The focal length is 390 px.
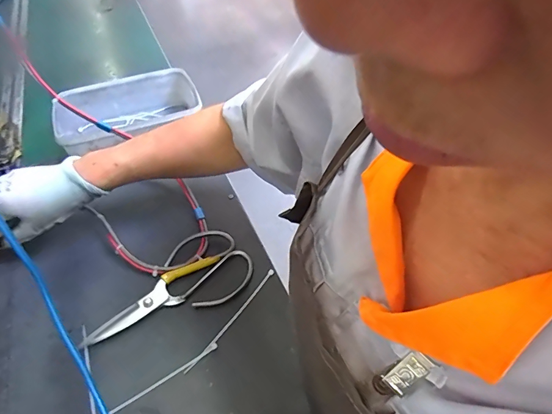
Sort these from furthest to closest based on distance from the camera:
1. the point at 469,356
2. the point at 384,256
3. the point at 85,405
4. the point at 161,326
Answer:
the point at 161,326 > the point at 85,405 > the point at 384,256 > the point at 469,356

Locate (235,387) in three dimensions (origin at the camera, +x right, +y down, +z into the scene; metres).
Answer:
(-0.040, 0.177, 0.378)

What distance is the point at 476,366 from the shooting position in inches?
5.92

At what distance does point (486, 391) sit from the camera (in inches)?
6.28

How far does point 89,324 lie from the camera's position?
1.405 ft

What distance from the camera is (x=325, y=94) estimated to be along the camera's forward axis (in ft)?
0.810

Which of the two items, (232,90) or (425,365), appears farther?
(232,90)

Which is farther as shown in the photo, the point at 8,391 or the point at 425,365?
the point at 8,391

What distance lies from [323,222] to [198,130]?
245 mm

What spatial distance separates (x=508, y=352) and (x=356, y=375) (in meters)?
0.105

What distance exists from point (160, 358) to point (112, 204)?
0.781 ft

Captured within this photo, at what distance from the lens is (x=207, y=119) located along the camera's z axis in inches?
17.66

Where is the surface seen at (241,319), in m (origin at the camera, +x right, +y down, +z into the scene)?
(-0.039, 0.125, 0.429)

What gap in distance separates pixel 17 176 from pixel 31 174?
0.047ft

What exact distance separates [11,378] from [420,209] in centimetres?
43.2

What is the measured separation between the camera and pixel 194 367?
15.51 inches

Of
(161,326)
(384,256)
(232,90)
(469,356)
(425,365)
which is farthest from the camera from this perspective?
(232,90)

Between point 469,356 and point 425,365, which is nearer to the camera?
point 469,356

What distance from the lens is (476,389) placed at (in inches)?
6.42

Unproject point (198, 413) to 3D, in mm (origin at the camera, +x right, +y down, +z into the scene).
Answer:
(-73, 195, 365)

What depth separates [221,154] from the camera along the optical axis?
459mm

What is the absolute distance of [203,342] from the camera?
1.350 ft

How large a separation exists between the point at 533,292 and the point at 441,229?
2.16 inches
